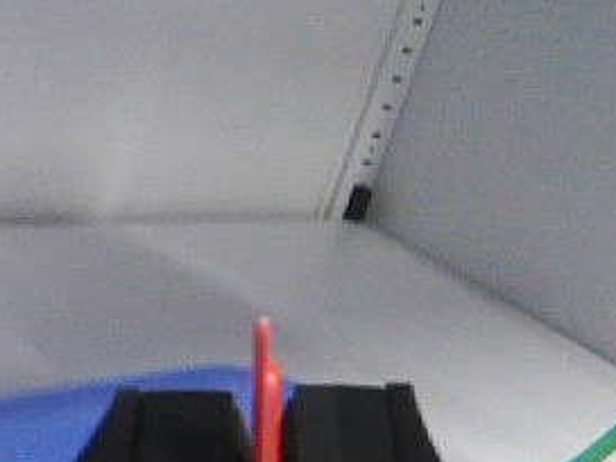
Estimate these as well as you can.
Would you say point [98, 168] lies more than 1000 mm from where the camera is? nope
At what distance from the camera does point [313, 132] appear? approx. 680 mm
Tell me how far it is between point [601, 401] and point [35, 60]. approx. 327 mm
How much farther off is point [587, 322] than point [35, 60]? approx. 146 mm
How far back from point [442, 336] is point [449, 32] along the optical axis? approx. 107 mm
